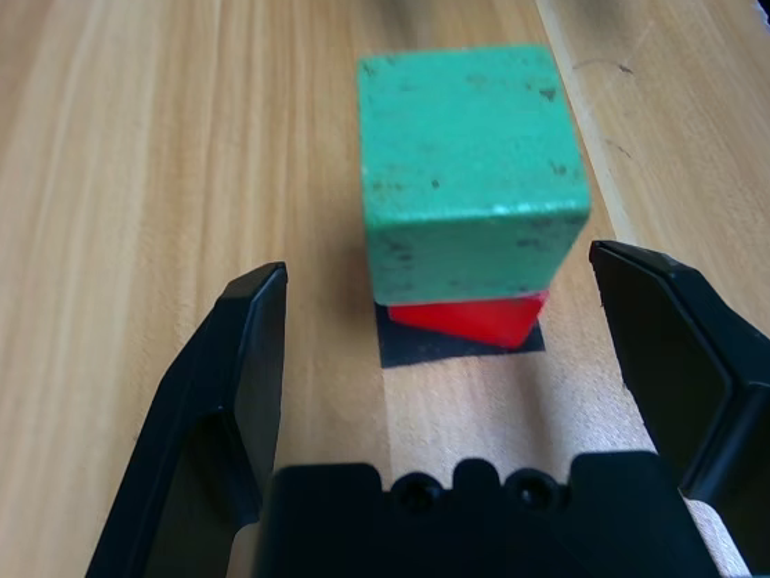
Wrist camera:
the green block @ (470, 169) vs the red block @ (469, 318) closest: the green block
